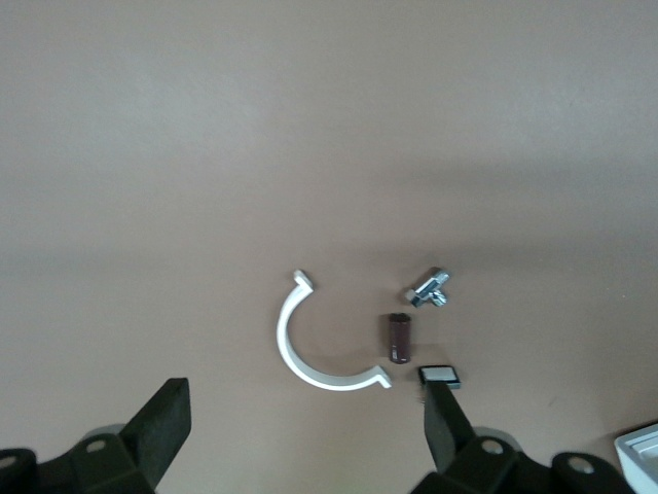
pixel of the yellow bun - not in view
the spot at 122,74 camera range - 45.1cm
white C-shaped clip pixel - 295,364
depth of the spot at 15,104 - 46.0cm
